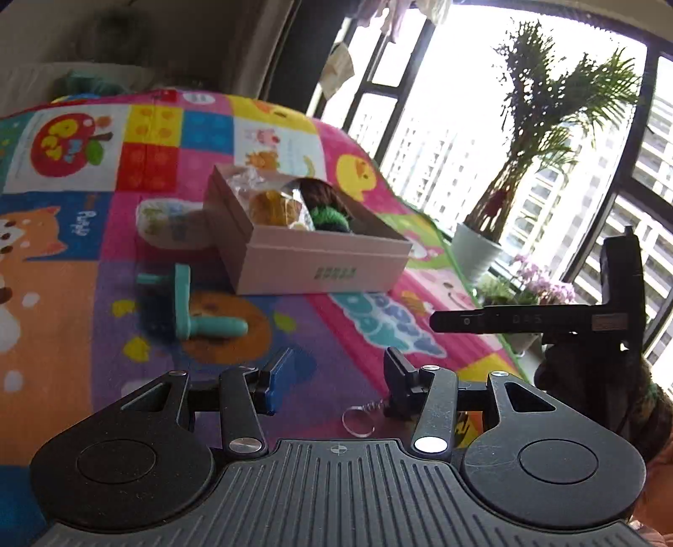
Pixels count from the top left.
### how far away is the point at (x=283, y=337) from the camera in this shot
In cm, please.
25.1 cm

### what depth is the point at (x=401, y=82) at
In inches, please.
98.8 in

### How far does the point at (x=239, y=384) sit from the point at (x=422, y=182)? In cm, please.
276.1 cm

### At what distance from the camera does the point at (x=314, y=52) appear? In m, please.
0.982 m

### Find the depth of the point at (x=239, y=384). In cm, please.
8.5 cm

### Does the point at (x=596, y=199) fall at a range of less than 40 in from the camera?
no

